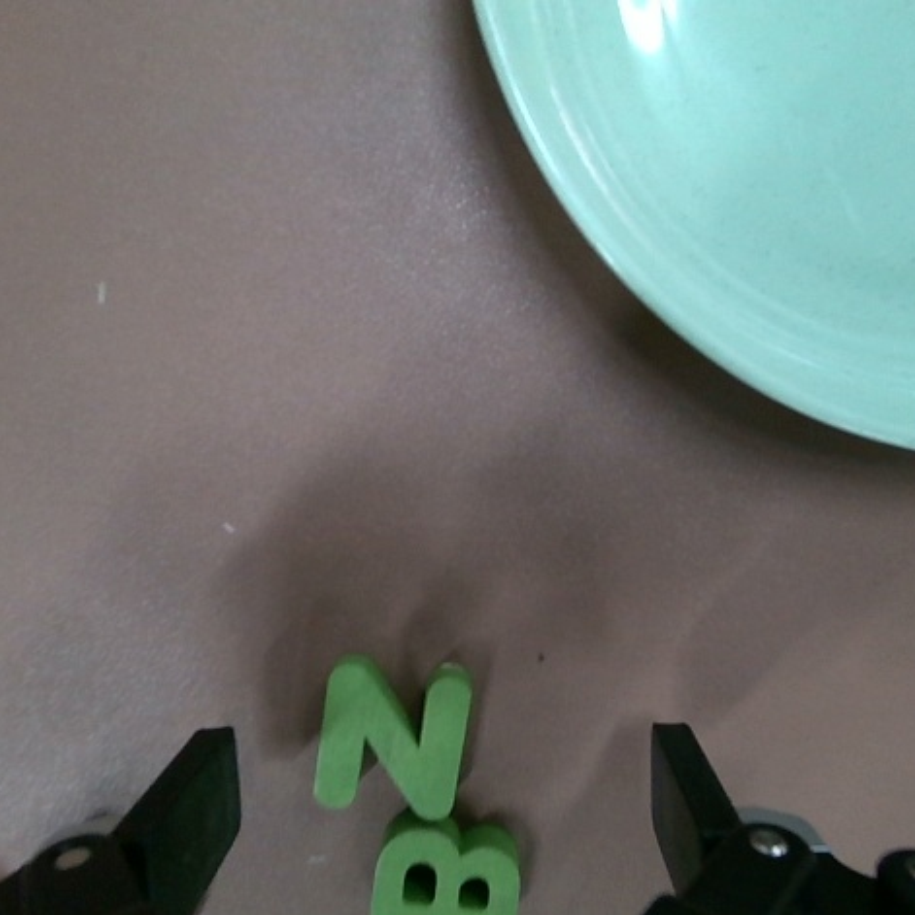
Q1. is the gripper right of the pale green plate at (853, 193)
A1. No

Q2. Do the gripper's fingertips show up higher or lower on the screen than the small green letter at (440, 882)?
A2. Higher

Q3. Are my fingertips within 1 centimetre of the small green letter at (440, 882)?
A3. No

